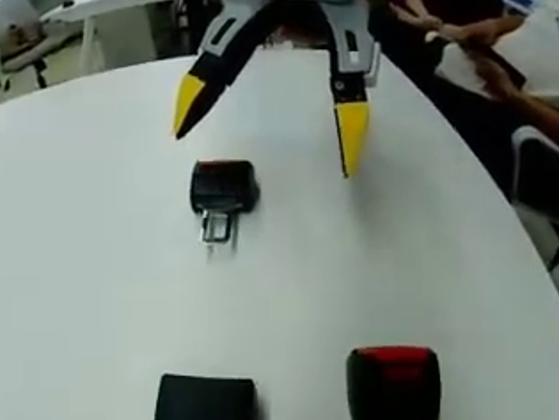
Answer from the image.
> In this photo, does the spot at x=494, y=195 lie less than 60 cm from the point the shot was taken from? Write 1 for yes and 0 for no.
1
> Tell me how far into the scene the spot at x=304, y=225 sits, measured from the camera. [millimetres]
289 mm
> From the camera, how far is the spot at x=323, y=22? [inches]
10.2 in
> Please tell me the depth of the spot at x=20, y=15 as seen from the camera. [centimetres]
177.8 cm
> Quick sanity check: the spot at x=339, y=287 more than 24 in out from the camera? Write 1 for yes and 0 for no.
0
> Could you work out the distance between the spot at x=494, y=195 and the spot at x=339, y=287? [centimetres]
21.1 cm
